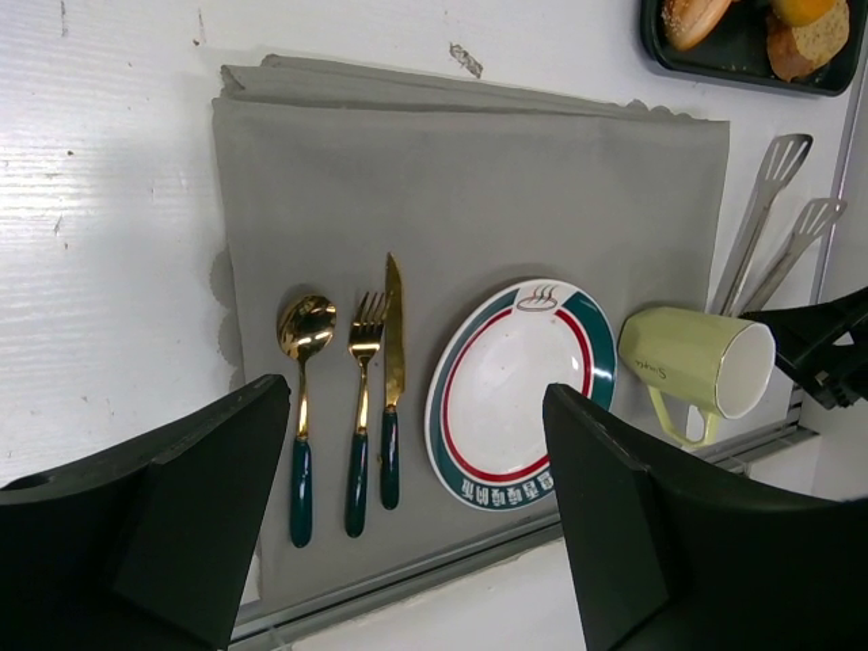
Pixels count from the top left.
1. teleop check: sideways distance from claw to the plate near (540,332) in m? Count right as positive.
+0.094
2. How much farther forward along the tool axis is the plate near (540,332) than the fingertips in m?
0.203
